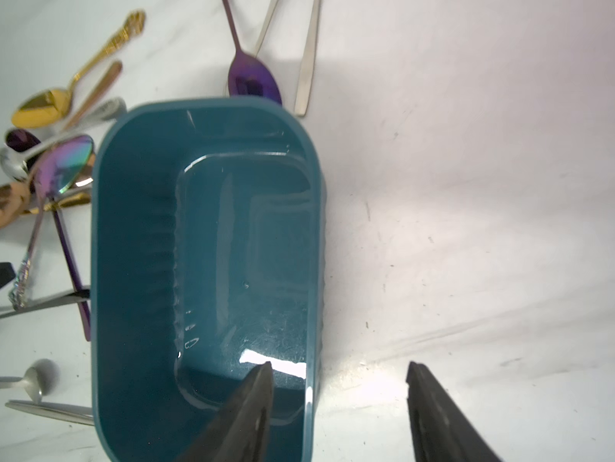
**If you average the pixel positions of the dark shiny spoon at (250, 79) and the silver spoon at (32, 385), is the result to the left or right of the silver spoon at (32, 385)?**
right

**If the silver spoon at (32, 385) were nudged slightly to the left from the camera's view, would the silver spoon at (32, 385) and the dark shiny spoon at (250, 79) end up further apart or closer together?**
further apart

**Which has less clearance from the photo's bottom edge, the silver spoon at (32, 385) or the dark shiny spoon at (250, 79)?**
the silver spoon

